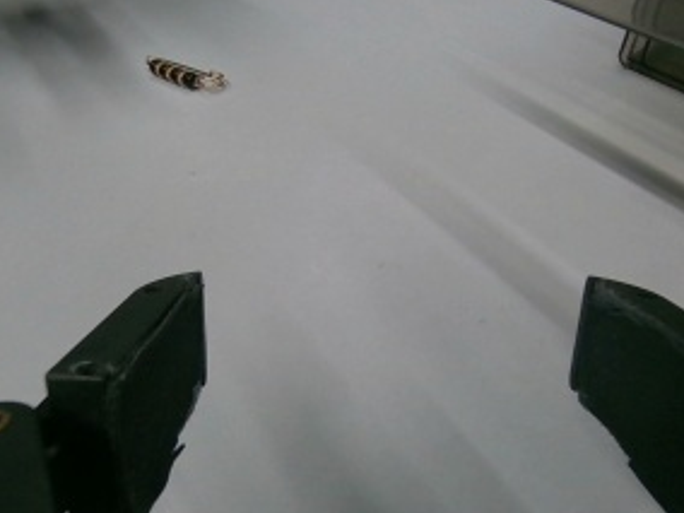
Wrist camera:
How far back from the lens is the pin located at column 184, row 75?

about 10.0 inches

How far is it from the pin located at column 184, row 75 over to the spot at pixel column 340, row 179?

about 4.3 inches

the depth at the spot at pixel column 263, row 3?

about 12.3 inches

